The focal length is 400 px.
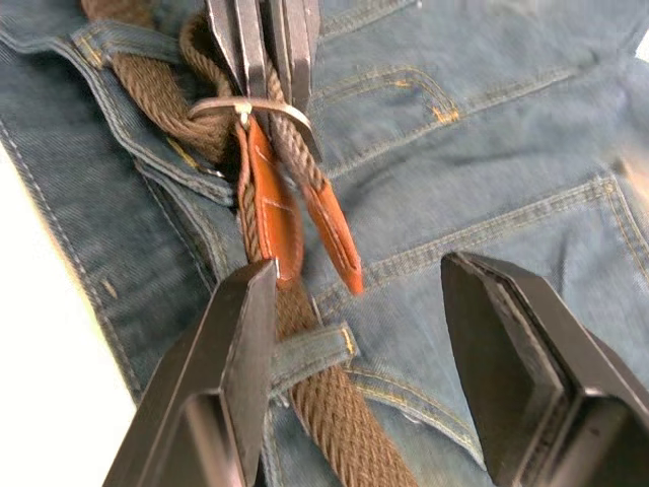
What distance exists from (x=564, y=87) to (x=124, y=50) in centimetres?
24.5

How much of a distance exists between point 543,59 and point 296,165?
0.210 metres

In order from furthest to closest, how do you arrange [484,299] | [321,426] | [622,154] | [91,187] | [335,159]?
[622,154], [335,159], [91,187], [321,426], [484,299]

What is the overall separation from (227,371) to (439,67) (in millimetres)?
209

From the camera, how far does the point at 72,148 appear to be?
0.146 metres

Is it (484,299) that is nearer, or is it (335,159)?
(484,299)

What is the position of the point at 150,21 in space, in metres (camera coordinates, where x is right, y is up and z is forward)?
(-0.073, 0.091, 0.163)

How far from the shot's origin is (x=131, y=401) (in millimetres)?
128

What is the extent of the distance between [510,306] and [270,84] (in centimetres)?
9.9

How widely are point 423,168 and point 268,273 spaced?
123 mm

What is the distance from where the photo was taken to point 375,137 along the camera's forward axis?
193 millimetres

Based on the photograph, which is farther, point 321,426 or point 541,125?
point 541,125

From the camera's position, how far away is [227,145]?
136mm

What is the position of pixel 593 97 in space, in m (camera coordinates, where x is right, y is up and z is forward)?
(0.170, 0.090, 0.248)

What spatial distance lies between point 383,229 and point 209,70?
0.305ft

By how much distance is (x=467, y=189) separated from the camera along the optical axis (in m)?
0.194

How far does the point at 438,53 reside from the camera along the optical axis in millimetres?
222

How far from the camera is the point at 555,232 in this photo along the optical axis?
200 millimetres

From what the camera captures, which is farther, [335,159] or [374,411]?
[335,159]

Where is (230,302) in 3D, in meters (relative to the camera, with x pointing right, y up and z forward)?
(-0.018, -0.012, 0.075)

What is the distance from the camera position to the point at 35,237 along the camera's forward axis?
13.6cm

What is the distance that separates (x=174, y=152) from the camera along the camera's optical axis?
14.1 cm

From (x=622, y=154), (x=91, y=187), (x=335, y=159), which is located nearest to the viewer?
(x=91, y=187)
